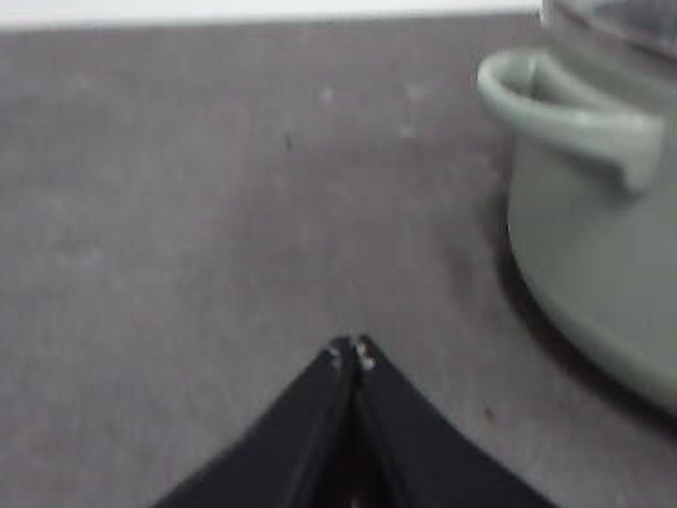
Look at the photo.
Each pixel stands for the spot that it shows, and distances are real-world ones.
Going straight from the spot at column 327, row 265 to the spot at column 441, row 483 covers 32 centimeters.
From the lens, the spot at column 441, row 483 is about 9 centimeters away.
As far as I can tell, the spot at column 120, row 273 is 40 centimeters from the camera.
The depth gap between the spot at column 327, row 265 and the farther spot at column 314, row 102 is 18 centimeters.
